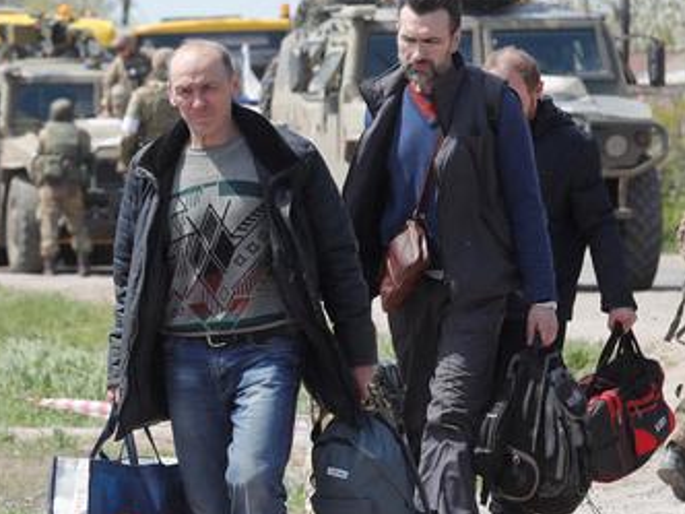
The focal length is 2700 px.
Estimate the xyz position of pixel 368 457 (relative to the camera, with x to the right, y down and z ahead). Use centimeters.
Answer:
(7, 52, 704)

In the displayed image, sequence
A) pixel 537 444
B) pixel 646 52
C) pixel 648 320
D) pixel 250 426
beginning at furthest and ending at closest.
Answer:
pixel 646 52
pixel 648 320
pixel 537 444
pixel 250 426

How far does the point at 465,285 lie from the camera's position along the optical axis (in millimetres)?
7817

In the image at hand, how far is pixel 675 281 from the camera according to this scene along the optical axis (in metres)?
21.2

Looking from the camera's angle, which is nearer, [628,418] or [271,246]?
[271,246]

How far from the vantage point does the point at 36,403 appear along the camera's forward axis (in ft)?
47.1

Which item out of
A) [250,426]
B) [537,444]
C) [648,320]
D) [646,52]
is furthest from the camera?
[646,52]

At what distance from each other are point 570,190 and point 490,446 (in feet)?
3.56

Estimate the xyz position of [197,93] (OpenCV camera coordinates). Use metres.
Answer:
(-0.37, -0.41, 6.81)

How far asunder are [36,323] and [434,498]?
11.6 meters

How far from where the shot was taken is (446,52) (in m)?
7.77

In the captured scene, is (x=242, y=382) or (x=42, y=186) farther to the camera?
(x=42, y=186)

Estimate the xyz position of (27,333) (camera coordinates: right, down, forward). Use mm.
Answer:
(-2188, 531, 18705)

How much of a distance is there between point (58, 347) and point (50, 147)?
6307 mm

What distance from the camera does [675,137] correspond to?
135 feet

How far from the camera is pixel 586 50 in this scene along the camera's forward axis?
2008 cm

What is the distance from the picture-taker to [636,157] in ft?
63.1

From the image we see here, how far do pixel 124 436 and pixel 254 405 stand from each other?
39 cm

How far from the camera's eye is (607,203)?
878 centimetres

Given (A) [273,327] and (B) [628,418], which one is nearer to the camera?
(A) [273,327]

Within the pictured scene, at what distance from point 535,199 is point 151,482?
1.58m

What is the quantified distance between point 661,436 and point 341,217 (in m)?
1.95

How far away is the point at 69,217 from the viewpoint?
23.5 m
